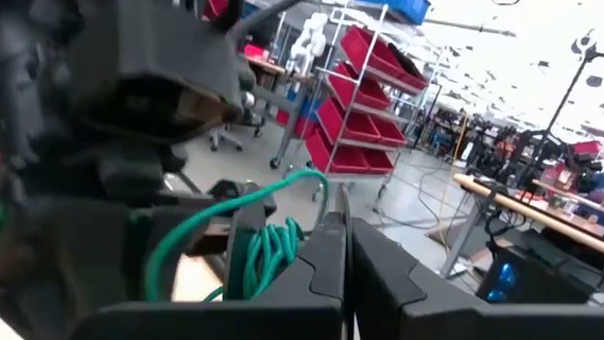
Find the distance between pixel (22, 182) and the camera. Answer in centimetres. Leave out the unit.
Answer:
12.1
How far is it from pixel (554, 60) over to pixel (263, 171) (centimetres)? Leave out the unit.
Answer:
391.4
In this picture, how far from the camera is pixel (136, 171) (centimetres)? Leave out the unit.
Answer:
14.3
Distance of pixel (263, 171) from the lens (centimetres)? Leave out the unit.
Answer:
332.3
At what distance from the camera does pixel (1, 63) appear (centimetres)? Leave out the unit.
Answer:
15.9
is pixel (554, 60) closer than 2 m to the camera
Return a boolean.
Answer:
false
